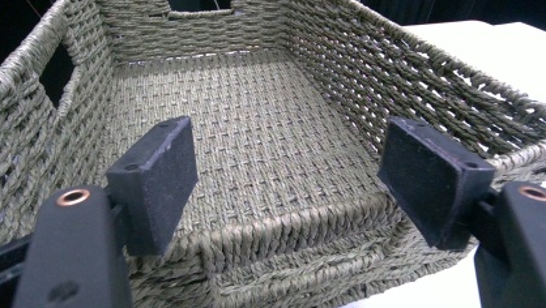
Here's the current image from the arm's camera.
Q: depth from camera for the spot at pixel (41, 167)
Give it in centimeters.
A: 15.9 cm or so.
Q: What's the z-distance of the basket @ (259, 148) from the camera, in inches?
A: 11.0 in.
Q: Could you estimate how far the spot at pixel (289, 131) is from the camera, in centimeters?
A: That's 30.1 cm.
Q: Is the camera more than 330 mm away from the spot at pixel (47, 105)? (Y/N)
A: N.
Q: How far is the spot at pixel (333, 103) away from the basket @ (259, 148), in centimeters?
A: Looks like 11.4 cm.
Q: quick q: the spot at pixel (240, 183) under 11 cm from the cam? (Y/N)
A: N.
